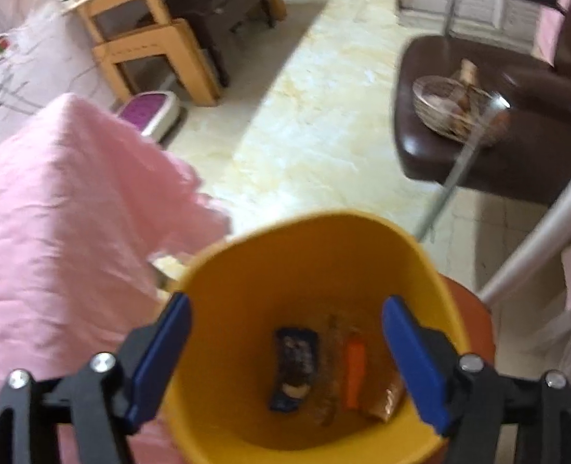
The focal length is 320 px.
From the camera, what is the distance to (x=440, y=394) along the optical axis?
0.07m

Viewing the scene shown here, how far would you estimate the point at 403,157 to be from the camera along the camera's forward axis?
0.55 metres

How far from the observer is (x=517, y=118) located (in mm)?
492

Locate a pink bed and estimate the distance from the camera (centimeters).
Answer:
[48, 216], 18.7 centimeters

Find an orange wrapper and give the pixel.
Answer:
[355,369]

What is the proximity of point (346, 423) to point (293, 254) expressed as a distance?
0.22 m

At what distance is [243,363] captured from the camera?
0.35 m

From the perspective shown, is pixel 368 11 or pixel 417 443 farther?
pixel 368 11

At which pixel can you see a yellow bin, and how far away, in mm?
(308, 257), 296 mm

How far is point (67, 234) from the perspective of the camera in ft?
0.65

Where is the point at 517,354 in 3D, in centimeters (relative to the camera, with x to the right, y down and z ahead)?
(63.1, 34.0, 65.9)

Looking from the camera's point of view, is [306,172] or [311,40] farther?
[311,40]

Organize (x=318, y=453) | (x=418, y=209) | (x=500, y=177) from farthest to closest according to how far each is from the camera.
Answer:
(x=418, y=209)
(x=500, y=177)
(x=318, y=453)

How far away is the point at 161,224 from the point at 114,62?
1438mm

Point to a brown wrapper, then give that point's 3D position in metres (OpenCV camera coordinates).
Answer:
[386,403], at (0.109, 0.187, 0.301)

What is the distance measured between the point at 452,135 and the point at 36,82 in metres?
1.69

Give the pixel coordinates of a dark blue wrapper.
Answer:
(295, 372)

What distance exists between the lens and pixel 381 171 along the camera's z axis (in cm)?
105.4

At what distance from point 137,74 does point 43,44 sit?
25.49 inches

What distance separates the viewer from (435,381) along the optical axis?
7.0 cm

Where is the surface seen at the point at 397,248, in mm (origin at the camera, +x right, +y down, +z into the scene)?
(89, 13, 243)

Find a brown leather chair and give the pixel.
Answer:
[516,112]

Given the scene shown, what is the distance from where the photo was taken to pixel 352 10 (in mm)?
1736
